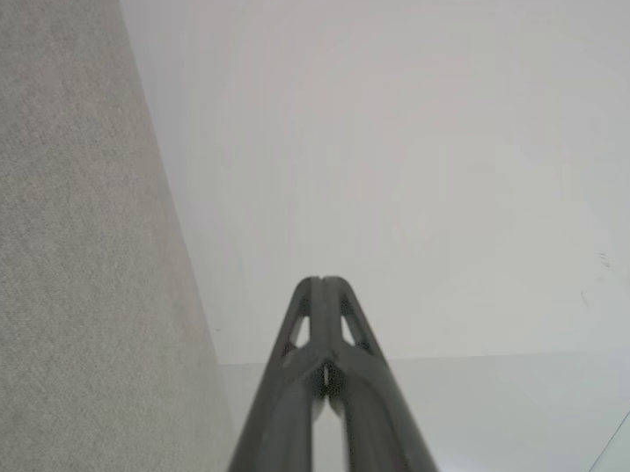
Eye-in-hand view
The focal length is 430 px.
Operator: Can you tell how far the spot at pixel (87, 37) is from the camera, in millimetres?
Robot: 263
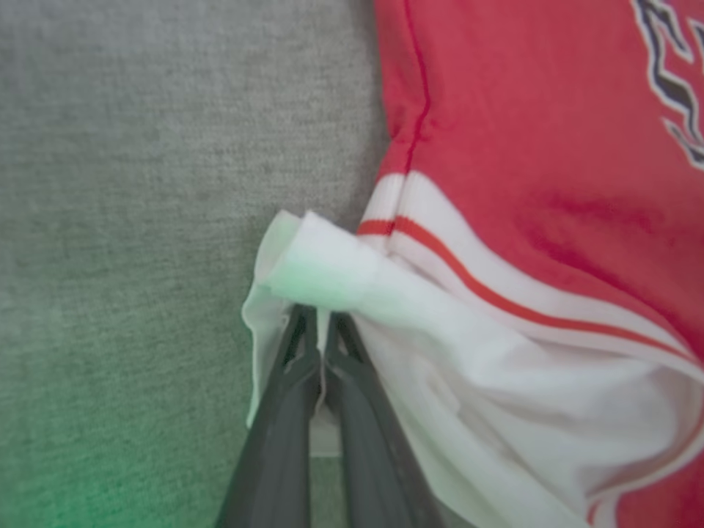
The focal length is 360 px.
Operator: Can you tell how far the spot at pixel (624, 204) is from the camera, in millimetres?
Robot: 140
